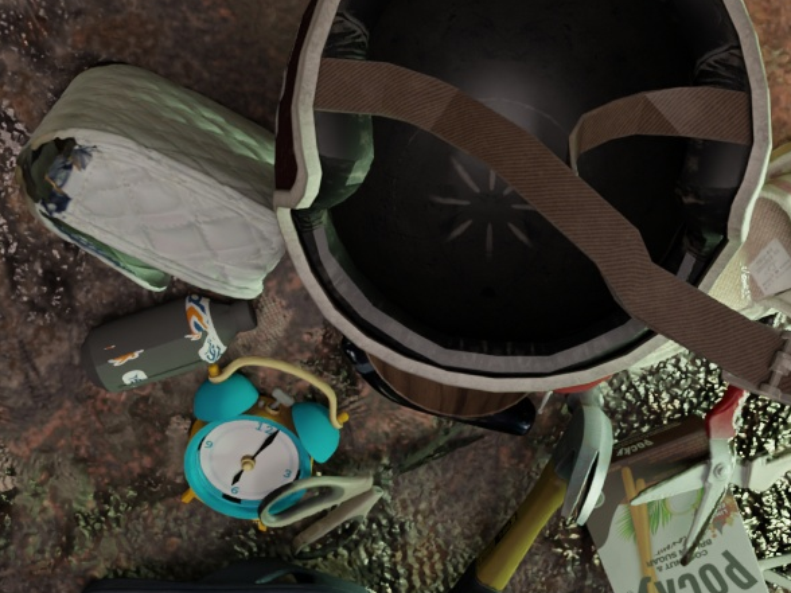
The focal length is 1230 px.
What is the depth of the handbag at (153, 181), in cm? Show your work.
Edge pixels: (42, 120), (284, 253)
Real span parallel to the image plane: about 15.0 cm
Span in the image = sqrt((284 - 42)^2 + (253 - 120)^2) = 276 px
Depth = focal length * real span / span in the image = 1230 * 15.0 / 276 = 66.8 cm
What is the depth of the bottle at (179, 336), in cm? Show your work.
Edge pixels: (86, 364), (256, 311)
Real span parallel to the image plane: about 11.3 cm
Span in the image = sqrt((256 - 86)^2 + (364 - 311)^2) = 178 px
Depth = focal length * real span / span in the image = 1230 * 11.3 / 178 = 78.1 cm
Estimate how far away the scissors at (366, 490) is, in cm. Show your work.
Edge pixels: (269, 529), (471, 429)
Real span parallel to the image plane: about 15.2 cm
Span in the image = sqrt((471 - 269)^2 + (529 - 429)^2) = 225 px
Depth = focal length * real span / span in the image = 1230 * 15.2 / 225 = 83.1 cm
